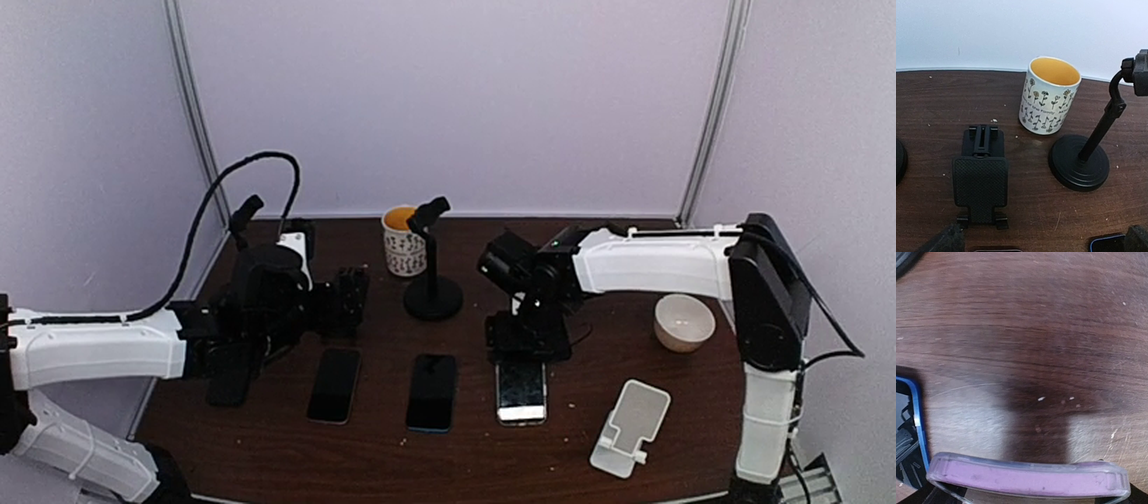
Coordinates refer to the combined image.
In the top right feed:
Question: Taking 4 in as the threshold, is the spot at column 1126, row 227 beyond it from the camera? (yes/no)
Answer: yes

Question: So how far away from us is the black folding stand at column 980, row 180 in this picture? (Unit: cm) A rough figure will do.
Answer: 23 cm

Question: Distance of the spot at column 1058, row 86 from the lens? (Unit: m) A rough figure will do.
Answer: 0.28 m

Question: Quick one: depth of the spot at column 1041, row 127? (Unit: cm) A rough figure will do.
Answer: 35 cm

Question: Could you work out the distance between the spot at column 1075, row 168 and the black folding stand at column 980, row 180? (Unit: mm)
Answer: 158 mm

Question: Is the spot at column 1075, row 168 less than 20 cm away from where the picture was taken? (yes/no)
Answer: no

